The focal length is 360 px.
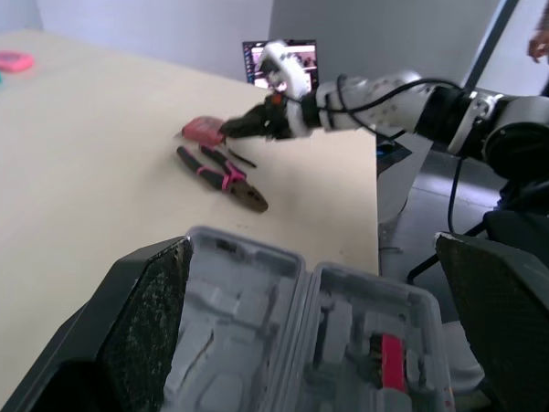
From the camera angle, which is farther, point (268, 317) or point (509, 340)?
point (268, 317)

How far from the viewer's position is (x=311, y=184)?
0.474 metres

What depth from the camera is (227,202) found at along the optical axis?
16.43 inches

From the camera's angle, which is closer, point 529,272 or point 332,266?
point 529,272

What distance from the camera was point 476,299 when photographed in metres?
0.079

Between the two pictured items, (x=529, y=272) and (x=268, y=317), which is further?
(x=268, y=317)

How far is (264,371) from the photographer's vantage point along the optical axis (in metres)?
0.255

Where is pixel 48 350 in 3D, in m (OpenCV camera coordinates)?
(-0.037, 0.024, 0.058)

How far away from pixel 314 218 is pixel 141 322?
0.358 metres

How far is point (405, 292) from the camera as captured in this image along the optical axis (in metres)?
0.327

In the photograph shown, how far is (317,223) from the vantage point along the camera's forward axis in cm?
41.3

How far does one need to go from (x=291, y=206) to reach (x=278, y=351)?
19.6cm

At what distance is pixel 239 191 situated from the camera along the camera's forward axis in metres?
0.419

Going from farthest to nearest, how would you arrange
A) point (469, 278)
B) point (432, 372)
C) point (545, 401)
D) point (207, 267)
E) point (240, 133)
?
point (240, 133) > point (207, 267) > point (432, 372) > point (469, 278) > point (545, 401)

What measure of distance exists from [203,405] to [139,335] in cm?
20.3

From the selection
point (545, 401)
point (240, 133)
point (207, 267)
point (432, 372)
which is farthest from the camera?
point (240, 133)

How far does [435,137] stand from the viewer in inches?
14.61

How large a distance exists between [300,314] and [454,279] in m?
0.217

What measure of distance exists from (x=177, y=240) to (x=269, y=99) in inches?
14.87

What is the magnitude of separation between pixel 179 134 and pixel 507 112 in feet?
1.323

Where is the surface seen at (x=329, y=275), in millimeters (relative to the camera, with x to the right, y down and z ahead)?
(52, 66, 337)

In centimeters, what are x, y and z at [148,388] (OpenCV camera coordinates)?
(-2.4, 3.5, 6.9)

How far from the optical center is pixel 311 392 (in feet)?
0.829
